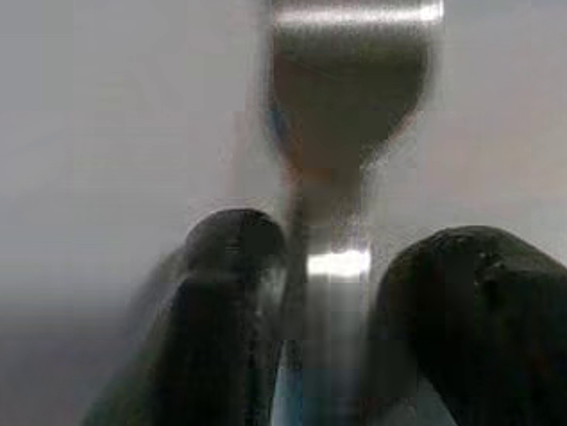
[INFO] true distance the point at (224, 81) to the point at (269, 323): 40 millimeters
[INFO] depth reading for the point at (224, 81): 106 millimeters
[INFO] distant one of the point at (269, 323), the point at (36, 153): The point at (36, 153)
